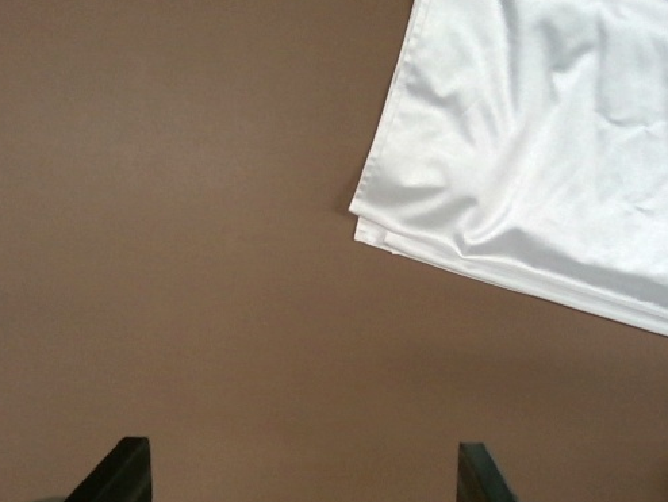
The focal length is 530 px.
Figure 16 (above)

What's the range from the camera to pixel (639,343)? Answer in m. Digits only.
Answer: 0.598
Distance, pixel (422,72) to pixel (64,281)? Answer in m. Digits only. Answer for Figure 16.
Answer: 0.469
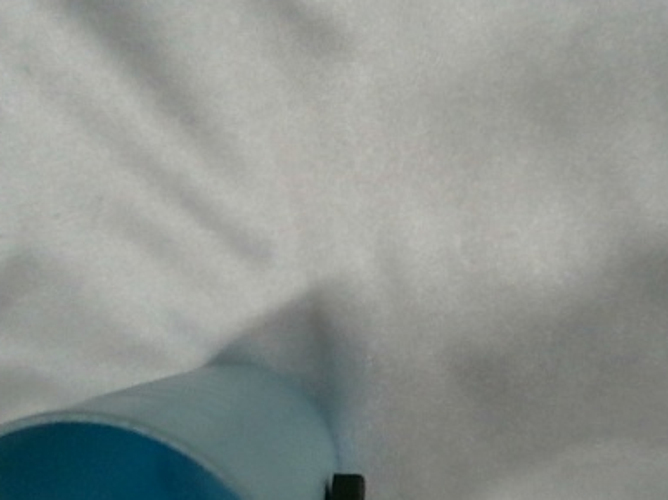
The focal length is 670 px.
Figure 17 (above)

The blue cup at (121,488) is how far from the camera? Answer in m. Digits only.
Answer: 0.178
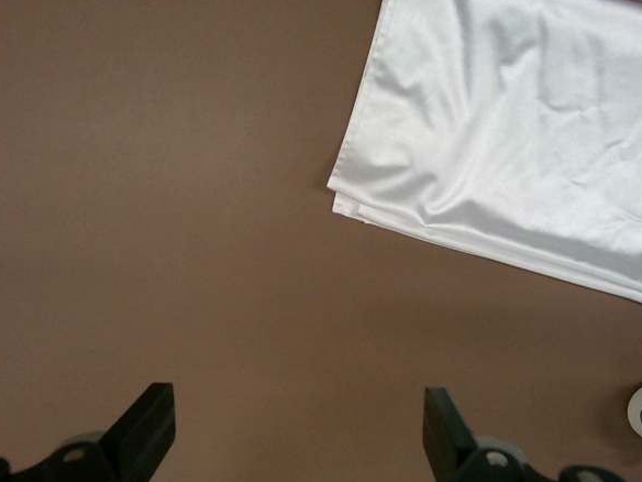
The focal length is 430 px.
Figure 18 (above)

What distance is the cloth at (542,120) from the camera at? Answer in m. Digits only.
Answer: 0.545
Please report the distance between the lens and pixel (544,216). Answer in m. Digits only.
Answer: 0.557
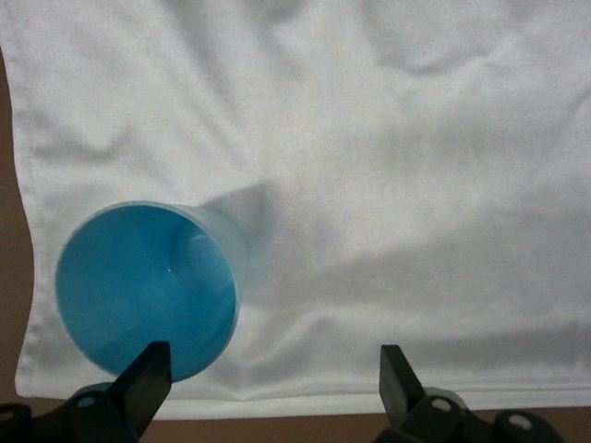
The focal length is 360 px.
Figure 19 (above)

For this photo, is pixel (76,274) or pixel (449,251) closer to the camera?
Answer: pixel (76,274)
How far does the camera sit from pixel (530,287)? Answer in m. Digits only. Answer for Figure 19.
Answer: 0.216
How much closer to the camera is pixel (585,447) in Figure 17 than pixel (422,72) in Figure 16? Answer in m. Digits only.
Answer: 0.395
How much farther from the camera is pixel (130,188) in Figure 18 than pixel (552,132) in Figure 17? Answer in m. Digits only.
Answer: 0.391
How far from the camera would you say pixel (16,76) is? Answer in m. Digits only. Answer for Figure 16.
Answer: 0.587
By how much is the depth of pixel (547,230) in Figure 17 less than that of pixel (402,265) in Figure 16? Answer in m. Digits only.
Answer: 0.414
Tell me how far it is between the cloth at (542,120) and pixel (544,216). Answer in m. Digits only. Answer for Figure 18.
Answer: 0.124
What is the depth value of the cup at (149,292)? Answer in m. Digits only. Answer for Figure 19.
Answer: 0.198
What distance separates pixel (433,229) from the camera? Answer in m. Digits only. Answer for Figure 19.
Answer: 0.215
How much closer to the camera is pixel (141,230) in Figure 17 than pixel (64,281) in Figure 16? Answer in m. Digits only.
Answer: 0.409
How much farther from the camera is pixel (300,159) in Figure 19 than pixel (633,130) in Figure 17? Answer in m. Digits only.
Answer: 0.034
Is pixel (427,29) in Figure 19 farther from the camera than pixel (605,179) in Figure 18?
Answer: no
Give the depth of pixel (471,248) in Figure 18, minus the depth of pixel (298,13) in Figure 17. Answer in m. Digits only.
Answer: 0.376
